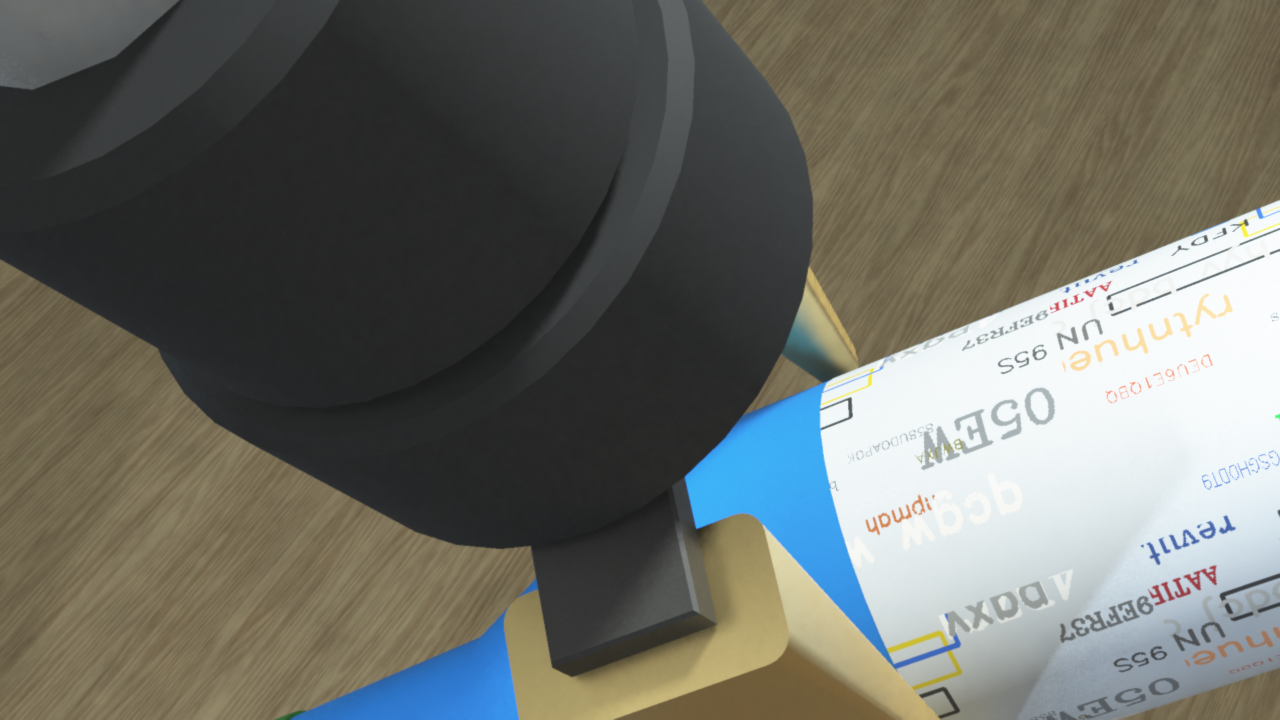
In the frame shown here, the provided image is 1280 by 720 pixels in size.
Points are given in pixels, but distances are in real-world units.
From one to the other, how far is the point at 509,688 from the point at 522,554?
145.6 centimetres

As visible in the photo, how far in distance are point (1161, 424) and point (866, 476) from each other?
0.050 m

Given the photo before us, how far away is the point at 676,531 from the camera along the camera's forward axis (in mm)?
229

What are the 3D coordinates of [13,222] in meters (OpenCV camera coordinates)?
(-0.055, -0.012, 0.169)

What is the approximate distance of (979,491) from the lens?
32.3cm

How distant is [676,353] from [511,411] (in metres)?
0.021

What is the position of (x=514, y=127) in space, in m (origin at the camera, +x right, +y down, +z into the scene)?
(-0.012, -0.022, 0.184)

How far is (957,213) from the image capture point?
212.0 centimetres

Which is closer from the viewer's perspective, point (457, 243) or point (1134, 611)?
point (457, 243)

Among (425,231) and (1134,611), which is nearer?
(425,231)

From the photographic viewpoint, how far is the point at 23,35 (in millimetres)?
164

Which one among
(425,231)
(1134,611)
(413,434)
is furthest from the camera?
(1134,611)

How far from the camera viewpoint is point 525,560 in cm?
181.4

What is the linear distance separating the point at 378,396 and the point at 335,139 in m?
0.041

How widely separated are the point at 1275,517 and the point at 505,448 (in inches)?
6.00

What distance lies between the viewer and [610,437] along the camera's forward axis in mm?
215

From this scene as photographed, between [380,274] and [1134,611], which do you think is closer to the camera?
[380,274]

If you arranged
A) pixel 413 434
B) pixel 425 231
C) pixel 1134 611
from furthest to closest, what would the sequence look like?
1. pixel 1134 611
2. pixel 413 434
3. pixel 425 231

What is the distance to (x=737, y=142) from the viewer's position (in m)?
0.215

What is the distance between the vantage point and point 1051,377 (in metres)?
0.325

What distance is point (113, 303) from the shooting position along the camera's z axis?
184 millimetres

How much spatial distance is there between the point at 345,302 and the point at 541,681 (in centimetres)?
7.0

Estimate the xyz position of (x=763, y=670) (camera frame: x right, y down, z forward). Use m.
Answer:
(0.014, 0.036, 0.226)
